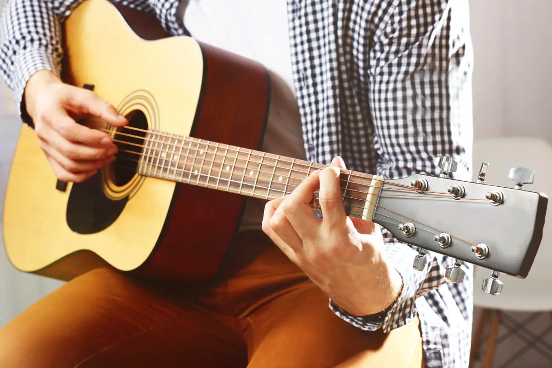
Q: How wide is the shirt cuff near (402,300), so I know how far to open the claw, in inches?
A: Just about 4.4 in.
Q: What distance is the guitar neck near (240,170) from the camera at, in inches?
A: Close to 34.7 in.
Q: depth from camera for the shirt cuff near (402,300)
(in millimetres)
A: 833 mm.
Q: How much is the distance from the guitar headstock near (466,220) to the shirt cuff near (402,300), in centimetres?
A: ~17.5 cm
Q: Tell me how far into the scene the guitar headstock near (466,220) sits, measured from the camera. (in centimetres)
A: Somewhere near 70.3 cm.
